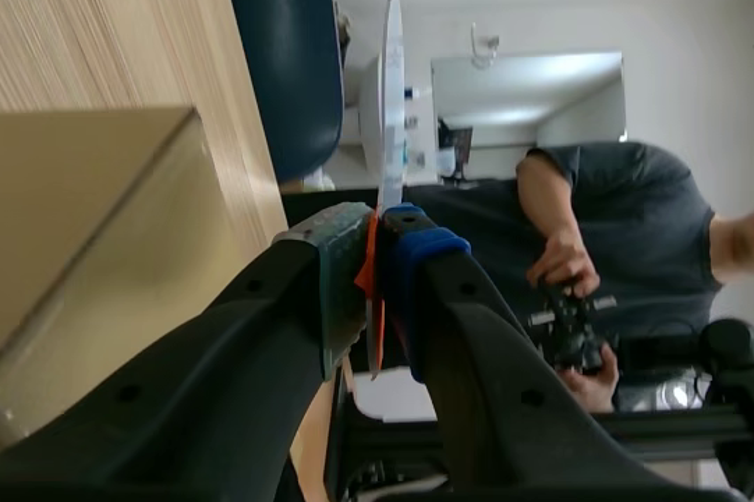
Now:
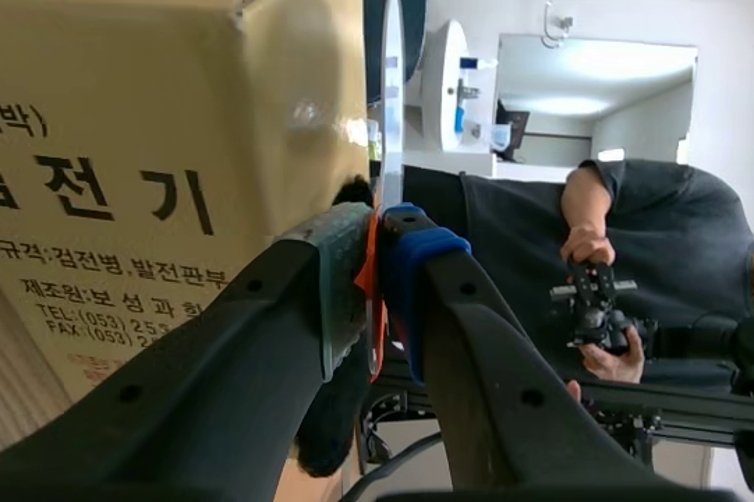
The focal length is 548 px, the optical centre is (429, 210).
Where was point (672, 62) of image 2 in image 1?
[600, 63]
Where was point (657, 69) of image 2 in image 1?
[587, 73]
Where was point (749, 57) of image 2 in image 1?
[671, 51]
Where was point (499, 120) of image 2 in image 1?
[443, 143]
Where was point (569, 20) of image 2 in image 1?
[495, 39]
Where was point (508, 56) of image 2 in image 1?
[441, 81]
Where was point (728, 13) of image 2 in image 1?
[645, 12]
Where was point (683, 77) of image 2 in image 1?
[613, 75]
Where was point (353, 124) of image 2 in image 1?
hidden
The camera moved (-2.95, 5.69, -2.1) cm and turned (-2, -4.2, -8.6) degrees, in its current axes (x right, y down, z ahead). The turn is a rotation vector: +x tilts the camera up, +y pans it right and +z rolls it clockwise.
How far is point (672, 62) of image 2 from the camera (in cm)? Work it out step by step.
In image 1: (600, 63)
Lens distortion: small
With the camera's turn undone = (600, 63) rotated by (2, 4.2, 8.6) degrees = (669, 69)
Parallax in y = 69 − 62 = 7 px, too small to triangulate
Estimated depth ≈ 270.7 cm
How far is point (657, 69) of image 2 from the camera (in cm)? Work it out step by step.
In image 1: (587, 73)
Lens distortion: small
With the camera's turn undone = (587, 73) rotated by (2, 4.2, 8.6) degrees = (654, 78)
Parallax in y = 78 − 69 = 9 px, too small to triangulate
Estimated depth ≈ 276.7 cm
